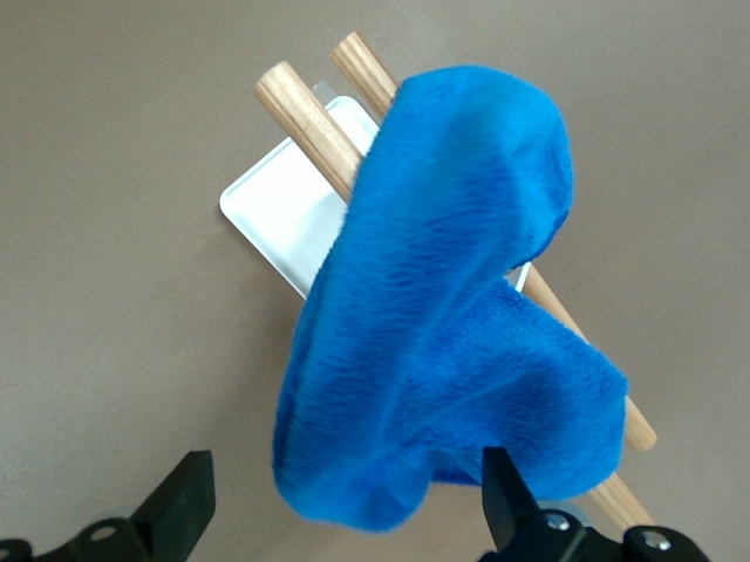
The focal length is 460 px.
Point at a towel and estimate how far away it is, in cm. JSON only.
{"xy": [444, 340], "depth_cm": 13.8}
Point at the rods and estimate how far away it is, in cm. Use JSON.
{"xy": [308, 120], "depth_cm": 14.5}
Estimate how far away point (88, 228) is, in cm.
24.8
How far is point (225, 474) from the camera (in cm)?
26.7
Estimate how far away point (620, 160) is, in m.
0.340
